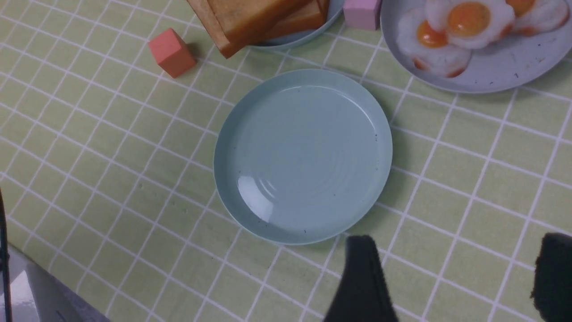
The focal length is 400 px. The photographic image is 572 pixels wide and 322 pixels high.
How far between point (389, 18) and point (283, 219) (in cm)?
24.1

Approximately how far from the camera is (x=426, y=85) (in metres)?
0.414

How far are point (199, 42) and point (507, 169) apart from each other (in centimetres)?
37.6

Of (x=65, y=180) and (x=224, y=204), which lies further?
(x=65, y=180)

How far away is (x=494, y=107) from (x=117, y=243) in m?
0.419

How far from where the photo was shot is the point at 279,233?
1.316 ft

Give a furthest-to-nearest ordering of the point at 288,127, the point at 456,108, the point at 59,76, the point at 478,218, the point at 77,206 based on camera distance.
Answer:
the point at 59,76
the point at 77,206
the point at 288,127
the point at 456,108
the point at 478,218

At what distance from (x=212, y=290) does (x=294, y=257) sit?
0.090 meters

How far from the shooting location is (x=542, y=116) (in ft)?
1.231

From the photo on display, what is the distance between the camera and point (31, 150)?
1.733 ft

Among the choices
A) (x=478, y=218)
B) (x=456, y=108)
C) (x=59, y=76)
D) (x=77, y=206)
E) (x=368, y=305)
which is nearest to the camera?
(x=368, y=305)

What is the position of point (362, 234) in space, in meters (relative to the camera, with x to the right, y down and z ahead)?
(0.064, 0.063, 0.387)

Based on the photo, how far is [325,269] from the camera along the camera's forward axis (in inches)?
15.25

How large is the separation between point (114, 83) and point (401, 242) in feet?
1.325

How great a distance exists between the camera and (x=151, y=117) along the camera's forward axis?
19.44 inches

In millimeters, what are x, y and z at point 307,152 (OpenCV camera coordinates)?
(13, -16, 424)

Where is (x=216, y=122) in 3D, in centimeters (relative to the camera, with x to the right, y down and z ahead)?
(-9.0, -5.3, 46.7)

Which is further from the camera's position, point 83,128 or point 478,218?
point 83,128

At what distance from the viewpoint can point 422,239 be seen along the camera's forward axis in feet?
1.221

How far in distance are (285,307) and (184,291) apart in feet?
0.357

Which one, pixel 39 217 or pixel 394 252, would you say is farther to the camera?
pixel 39 217

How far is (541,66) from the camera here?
0.380 metres

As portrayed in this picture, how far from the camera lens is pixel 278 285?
0.395 m
